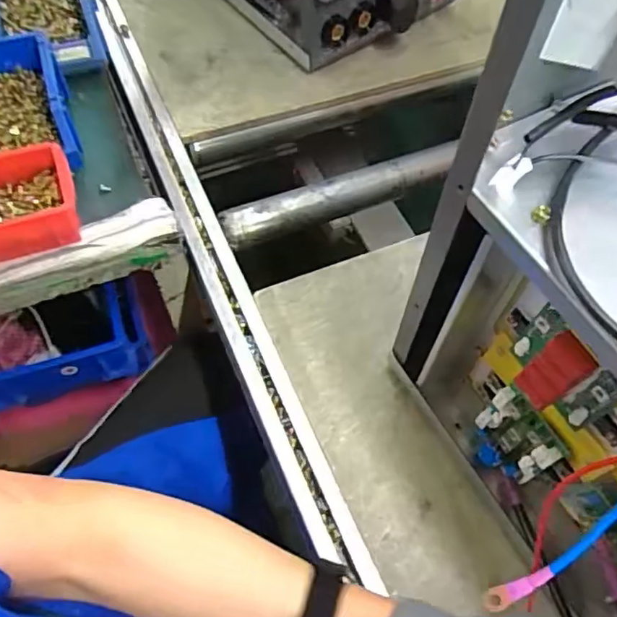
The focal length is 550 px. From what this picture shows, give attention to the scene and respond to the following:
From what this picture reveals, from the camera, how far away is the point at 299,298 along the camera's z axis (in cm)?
57.6

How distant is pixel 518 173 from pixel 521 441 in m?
0.24

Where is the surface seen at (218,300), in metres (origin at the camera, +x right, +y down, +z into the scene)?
(-0.092, -0.008, 0.572)

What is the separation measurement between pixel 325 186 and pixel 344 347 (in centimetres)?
22.2

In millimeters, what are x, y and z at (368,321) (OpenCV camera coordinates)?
(61, 13, 558)

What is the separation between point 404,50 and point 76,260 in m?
0.54

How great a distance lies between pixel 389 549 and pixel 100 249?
393 millimetres

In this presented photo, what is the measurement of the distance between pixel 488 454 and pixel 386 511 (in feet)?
0.33

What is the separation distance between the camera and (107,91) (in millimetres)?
682

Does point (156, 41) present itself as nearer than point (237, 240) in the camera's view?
No

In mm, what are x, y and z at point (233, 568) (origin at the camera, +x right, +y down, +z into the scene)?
(-45, 155, 324)

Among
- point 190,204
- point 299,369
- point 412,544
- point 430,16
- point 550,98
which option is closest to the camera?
point 550,98

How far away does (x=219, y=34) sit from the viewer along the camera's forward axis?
80.4cm

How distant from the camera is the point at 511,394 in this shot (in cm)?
42.4

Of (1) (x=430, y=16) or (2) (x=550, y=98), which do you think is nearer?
(2) (x=550, y=98)

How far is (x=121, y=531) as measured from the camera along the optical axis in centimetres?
31.5

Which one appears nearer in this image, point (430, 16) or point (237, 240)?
point (237, 240)

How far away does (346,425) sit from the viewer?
506 millimetres

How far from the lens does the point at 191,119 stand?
70.4cm

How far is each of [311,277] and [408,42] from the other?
42.9cm

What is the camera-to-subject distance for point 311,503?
47.5 cm

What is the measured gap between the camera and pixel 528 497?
1.498ft

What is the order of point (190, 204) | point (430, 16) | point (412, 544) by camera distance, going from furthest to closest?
point (430, 16), point (190, 204), point (412, 544)
